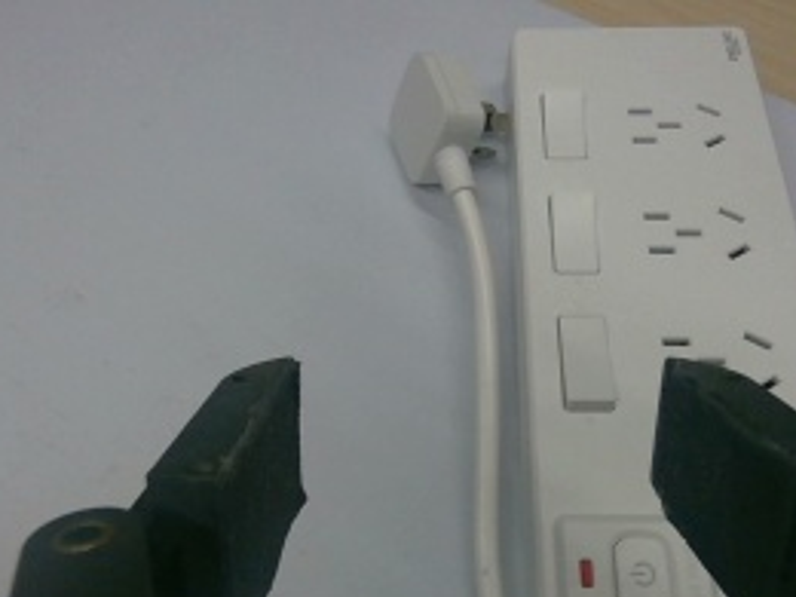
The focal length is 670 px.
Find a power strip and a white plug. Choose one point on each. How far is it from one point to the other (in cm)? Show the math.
Power strip: at (659, 252), depth ≈ 20.4 cm
White plug: at (439, 114), depth ≈ 21.9 cm
Gap in the image plane ≈ 8.2 cm
Depth gap = 21.9 - 20.4 = 1.5 cm
Distance = sqrt(gap in the image plane^2 + depth gap^2) = sqrt(8.2^2 + 1.5^2) = 8.3 cm
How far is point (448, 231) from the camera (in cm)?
23.9
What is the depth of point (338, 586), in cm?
18.8
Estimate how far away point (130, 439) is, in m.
0.209
